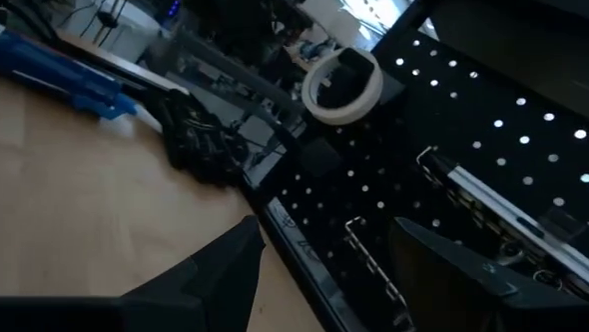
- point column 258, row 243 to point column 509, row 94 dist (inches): 15.1
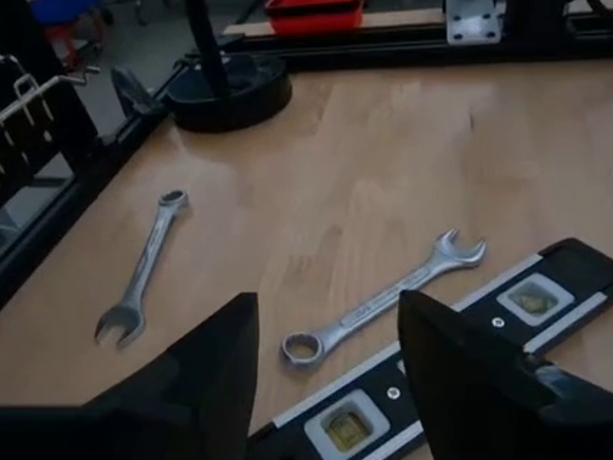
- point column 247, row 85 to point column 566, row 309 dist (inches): 13.4
